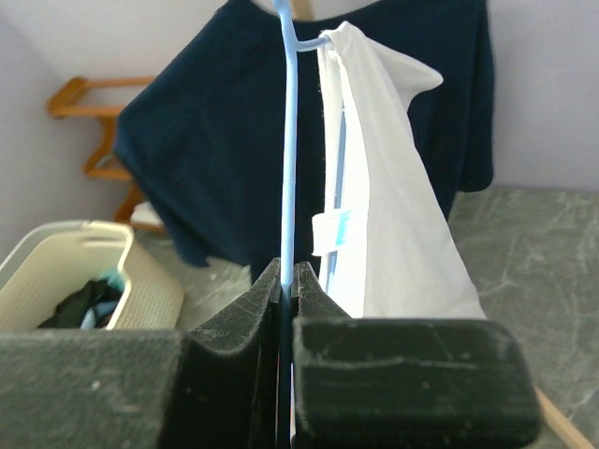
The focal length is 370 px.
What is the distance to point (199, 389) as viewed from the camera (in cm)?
3.5

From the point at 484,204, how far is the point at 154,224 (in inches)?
27.41

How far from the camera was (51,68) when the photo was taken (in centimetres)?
74.9

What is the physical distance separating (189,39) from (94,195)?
0.460 meters

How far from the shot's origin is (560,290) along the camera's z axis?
552 millimetres

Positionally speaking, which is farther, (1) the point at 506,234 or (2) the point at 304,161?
(1) the point at 506,234

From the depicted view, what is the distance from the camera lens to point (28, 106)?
28.19 inches

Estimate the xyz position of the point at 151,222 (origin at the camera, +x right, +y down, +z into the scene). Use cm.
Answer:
(-35.9, 0.1, 84.6)

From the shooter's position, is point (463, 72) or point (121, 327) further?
point (121, 327)

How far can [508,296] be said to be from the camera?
1.860 ft

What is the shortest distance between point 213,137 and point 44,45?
61.1 centimetres

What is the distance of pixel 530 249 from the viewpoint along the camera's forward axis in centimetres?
60.2

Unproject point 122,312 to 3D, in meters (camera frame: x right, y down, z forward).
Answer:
(-0.281, 0.139, 0.556)

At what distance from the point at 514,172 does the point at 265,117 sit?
0.500 meters

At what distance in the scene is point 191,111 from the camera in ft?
1.126

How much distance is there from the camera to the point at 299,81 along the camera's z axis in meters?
0.367

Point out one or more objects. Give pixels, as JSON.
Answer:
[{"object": "white t-shirt", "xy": [393, 224]}, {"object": "wire", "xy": [289, 140]}]
